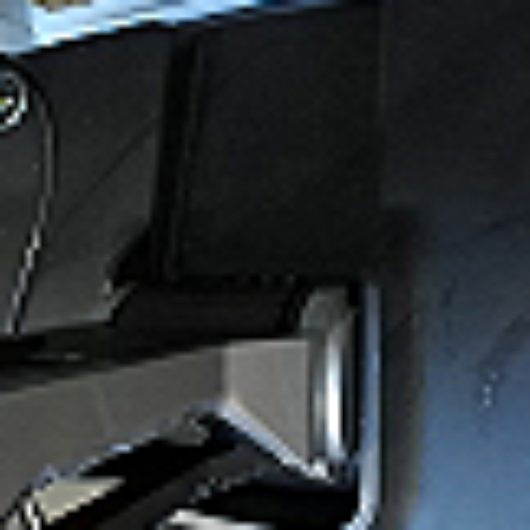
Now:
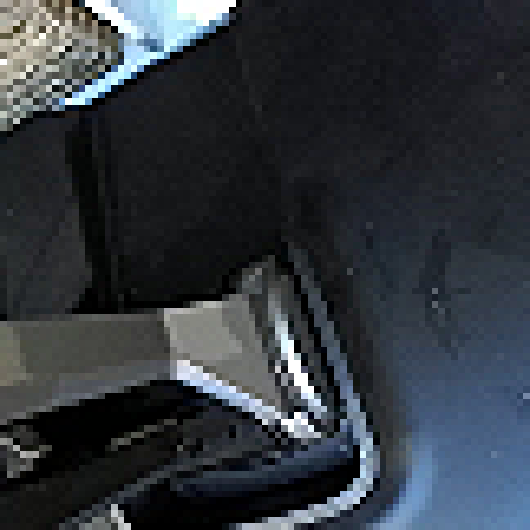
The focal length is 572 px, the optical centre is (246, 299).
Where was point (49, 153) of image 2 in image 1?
[145, 68]
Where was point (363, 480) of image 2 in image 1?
[355, 527]
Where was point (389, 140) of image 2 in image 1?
[508, 202]
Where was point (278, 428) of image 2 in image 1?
[296, 470]
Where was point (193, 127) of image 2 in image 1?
[304, 96]
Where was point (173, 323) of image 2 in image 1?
[232, 362]
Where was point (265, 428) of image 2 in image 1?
[284, 468]
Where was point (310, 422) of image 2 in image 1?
[327, 468]
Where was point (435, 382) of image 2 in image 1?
[458, 462]
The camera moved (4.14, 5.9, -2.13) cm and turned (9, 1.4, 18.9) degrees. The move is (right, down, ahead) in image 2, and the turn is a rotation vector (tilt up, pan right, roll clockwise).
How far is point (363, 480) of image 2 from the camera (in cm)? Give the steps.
In image 1: (355, 527)
Lens distortion: small
Without the rotation = (355, 527) rotated by (-9, -1.4, -18.9) degrees = (436, 585)
Shift in y = 585 − 480 = 105 px
Pixels from centre = 585 − 299 = 286 px
Depth = (focal length × move down − pixels from centre × move ahead) / shift = (572 × 5.9 − 286 × (-2.13)) / 105 = (3374.8 − (-609.18)) / 105 = 3983.98 / 105 = 37.9 cm
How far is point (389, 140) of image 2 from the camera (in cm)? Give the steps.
In image 1: (508, 202)
Lens distortion: small
Without the rotation = (508, 202) rotated by (-9, -1.4, -18.9) degrees = (456, 217)
Shift in y = 217 − 140 = 77 px
Pixels from centre = 217 − 299 = -82 px
Depth = (focal length × move down − pixels from centre × move ahead) / shift = (572 × 5.9 − (-82) × (-2.13)) / 77 = (3374.8 − 174.66) / 77 = 3200.14 / 77 = 41.6 cm
